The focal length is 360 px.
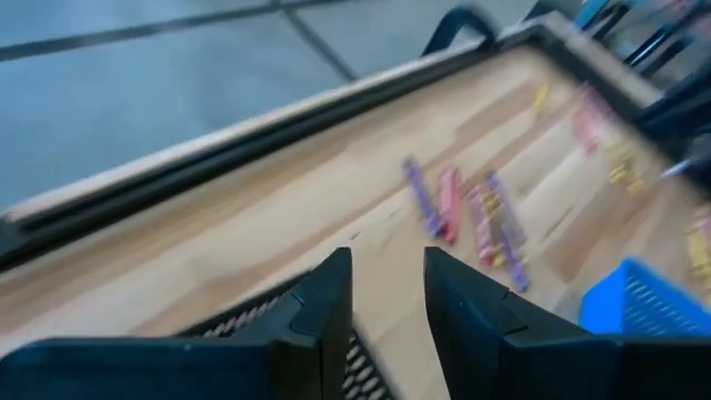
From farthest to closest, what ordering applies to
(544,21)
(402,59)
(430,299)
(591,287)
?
(402,59) → (544,21) → (591,287) → (430,299)

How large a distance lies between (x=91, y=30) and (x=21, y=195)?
81.2 centimetres

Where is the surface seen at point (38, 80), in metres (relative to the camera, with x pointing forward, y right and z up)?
(1.270, -1.138, 0.437)

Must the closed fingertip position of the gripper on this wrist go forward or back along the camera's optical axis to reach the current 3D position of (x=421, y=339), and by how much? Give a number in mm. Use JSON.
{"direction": "forward", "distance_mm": 173}

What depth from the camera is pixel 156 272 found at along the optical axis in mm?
249

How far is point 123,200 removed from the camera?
0.841 feet

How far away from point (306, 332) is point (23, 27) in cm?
196.4

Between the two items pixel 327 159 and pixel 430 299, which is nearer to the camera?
pixel 430 299

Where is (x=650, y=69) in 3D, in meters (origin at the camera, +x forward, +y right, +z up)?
(2.426, 1.995, 0.911)

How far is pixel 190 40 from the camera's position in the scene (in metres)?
1.610

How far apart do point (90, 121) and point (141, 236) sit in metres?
1.293

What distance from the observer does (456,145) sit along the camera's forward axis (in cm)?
42.3

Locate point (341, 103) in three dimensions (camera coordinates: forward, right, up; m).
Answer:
(0.382, -0.017, 0.105)

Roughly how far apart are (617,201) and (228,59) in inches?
63.52

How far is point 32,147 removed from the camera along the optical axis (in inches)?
44.78

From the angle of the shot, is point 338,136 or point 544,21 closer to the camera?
point 338,136

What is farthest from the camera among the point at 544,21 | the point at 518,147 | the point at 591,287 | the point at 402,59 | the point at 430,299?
the point at 402,59

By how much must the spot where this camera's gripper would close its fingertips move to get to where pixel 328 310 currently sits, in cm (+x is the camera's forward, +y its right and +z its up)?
(-4.3, -1.6, -0.1)

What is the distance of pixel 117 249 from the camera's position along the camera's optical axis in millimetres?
249

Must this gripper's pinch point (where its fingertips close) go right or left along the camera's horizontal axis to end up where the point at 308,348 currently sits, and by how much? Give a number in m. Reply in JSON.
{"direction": "left", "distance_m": 0.017}

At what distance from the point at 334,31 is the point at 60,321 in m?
2.062

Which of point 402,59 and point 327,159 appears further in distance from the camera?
point 402,59

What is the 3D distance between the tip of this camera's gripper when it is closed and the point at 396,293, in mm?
197

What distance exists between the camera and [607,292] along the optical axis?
0.320 metres

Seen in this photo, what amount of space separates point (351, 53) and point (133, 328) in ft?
6.304

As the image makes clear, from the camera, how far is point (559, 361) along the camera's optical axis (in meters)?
0.046

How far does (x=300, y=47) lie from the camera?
1.830 metres
